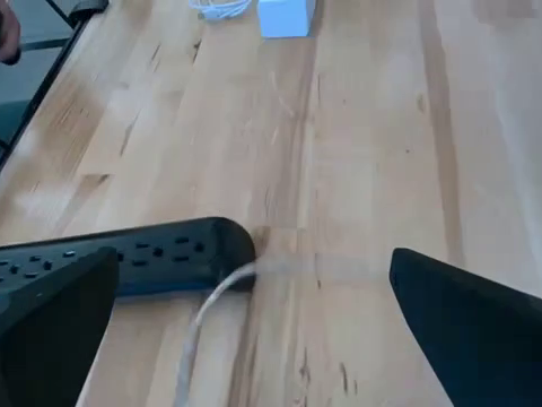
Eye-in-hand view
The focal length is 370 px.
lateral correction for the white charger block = right
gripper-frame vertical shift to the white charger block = up by 9.5 centimeters
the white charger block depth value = 35.6 centimeters
